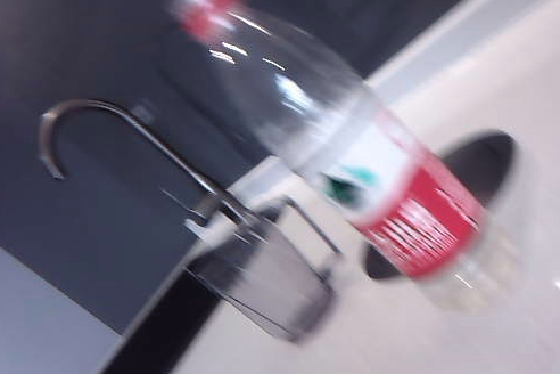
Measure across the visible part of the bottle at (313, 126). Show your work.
Physical size ≈ 5.7 cm
Edge pixels: (282, 158), (361, 79)
Apparent size = √((361 − 282)² + (158 − 79)²) = 112 px
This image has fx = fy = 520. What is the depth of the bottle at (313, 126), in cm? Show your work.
Distance = focal length × physical size ÷ apparent size = 520 × 5.7 ÷ 112 = 26.5 cm
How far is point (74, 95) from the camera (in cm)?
106.6
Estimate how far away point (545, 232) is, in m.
0.32
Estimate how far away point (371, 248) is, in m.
0.49
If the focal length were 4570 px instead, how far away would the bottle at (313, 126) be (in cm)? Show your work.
Distance = focal length × physical size ÷ apparent size = 4570 × 5.7 ÷ 112 = 232.6 cm
